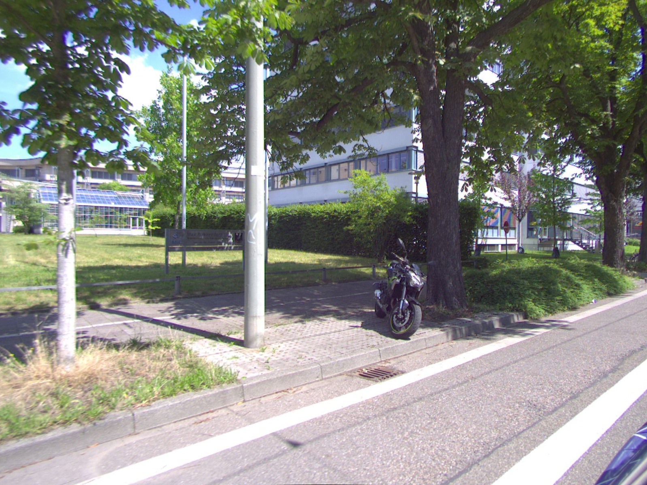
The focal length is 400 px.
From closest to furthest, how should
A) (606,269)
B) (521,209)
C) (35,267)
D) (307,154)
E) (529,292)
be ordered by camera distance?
(529,292) → (307,154) → (606,269) → (35,267) → (521,209)

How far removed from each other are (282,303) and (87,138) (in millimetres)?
5157

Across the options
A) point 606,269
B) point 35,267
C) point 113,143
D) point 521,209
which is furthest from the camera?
point 521,209

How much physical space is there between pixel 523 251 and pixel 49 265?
2943cm

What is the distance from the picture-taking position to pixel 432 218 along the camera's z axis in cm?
798

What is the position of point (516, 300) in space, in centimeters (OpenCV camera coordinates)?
(408, 119, 847)

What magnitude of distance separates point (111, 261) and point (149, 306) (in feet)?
34.1

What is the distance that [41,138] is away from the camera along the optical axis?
140 inches

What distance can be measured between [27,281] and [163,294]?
436 centimetres

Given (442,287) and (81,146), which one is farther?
(442,287)

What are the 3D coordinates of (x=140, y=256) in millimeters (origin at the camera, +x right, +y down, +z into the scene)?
(-9075, 665, 19961)

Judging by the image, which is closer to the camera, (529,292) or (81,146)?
(81,146)

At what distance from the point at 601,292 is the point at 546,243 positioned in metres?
28.5

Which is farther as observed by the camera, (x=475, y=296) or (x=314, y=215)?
(x=314, y=215)

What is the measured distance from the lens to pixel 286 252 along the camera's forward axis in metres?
26.2

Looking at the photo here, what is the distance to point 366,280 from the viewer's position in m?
12.4

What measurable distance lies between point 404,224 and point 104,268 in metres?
13.0

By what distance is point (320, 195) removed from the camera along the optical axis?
33906 mm

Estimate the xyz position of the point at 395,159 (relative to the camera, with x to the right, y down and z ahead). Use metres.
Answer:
(5.06, -5.65, 28.18)

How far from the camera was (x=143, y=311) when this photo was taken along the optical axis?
7670 millimetres

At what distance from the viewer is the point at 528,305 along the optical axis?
8252mm

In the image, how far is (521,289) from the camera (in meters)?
8.65

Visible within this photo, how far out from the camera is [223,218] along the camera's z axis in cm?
3349
